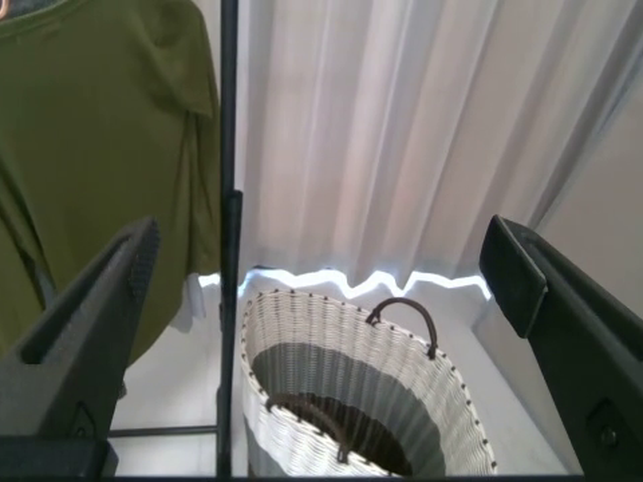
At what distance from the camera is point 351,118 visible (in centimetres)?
135.0

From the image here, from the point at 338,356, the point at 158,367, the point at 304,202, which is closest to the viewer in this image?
the point at 338,356

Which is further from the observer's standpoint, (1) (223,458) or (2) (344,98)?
(2) (344,98)

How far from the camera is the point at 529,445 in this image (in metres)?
1.298

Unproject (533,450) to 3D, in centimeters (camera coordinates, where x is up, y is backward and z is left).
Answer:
(-61.1, -128.8, -61.6)

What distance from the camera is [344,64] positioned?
1.238m

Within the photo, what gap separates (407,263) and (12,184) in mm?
1477

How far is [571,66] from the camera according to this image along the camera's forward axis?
1359 mm

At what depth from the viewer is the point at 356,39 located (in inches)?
46.85

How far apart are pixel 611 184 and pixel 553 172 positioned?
403 mm

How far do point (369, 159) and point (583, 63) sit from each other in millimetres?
701

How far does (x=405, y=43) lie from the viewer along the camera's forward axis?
3.973 ft

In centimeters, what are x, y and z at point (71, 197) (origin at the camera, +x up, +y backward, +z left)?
(5.5, -51.5, 31.4)

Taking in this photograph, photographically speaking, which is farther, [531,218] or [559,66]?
[531,218]

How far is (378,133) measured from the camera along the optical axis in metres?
1.383

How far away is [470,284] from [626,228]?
74.8 centimetres

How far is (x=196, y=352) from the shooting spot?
1287mm

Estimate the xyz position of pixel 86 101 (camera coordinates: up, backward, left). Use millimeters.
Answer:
(171, -500, 286)

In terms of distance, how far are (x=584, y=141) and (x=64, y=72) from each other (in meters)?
1.529

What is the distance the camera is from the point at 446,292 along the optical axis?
1787 mm

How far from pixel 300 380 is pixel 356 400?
0.144 m

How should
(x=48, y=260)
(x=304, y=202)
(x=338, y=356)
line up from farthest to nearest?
(x=304, y=202), (x=338, y=356), (x=48, y=260)

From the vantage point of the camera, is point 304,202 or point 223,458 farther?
point 304,202
